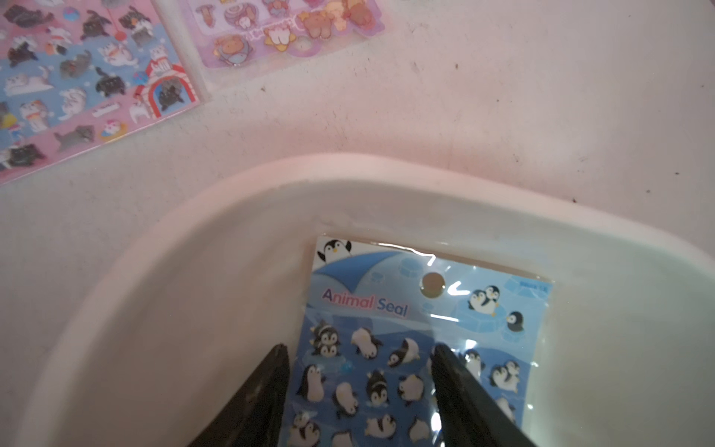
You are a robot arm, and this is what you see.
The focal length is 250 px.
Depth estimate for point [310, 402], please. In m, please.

0.094 metres

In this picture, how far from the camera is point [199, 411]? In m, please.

0.093 metres

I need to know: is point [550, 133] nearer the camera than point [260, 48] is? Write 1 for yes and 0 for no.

0

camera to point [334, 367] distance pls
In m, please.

0.097 metres

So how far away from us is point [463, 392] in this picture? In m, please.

0.070 metres

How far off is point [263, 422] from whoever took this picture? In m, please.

0.075 metres

